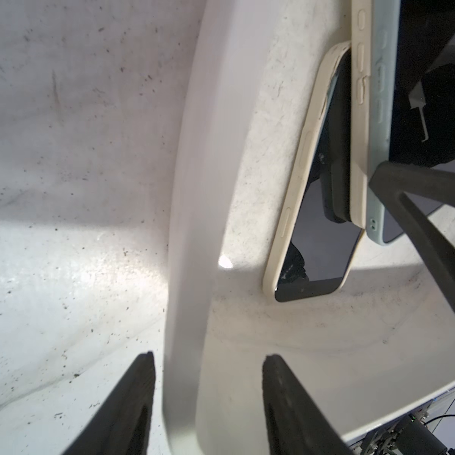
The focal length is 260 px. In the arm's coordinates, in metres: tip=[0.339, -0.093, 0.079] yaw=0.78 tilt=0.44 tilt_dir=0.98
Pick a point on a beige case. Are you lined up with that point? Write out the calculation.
Beige case: pixel (330, 60)
Where the gripper would land: (166, 275)
Offset right in the image: about 0.092 m
Offset up in the image: about 0.107 m
Image right, in the arm's axes = (cos(yaw), sin(yaw)) = (cos(0.78), sin(0.78)) = (0.711, 0.703)
Image up, in the arm's axes = (-sin(yaw), cos(yaw)) = (-0.703, 0.711)
Move = offset right * image right + offset up * image up = 0.092 * (0.711, 0.703) + 0.107 * (-0.703, 0.711) = (-0.010, 0.141) m
Target = tip + move = (0.339, -0.093) + (-0.010, 0.141) = (0.329, 0.048) m
Length of the move = sqrt((-0.010)^2 + 0.141^2) = 0.141 m
Lined up (within 0.02 m)? 0.141 >= 0.02, so no
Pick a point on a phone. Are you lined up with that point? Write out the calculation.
Phone: pixel (315, 240)
Where the gripper would land: (166, 275)
Offset right in the image: about 0.107 m
Offset up in the image: about 0.004 m
Image right, in the arm's axes = (cos(yaw), sin(yaw)) = (cos(0.78), sin(0.78)) = (0.711, 0.703)
Image up, in the arm's axes = (-sin(yaw), cos(yaw)) = (-0.703, 0.711)
Move = offset right * image right + offset up * image up = 0.107 * (0.711, 0.703) + 0.004 * (-0.703, 0.711) = (0.073, 0.078) m
Target = tip + move = (0.339, -0.093) + (0.073, 0.078) = (0.412, -0.015) m
Length of the move = sqrt(0.073^2 + 0.078^2) = 0.107 m
Lined up (within 0.02 m)? 0.107 >= 0.02, so no
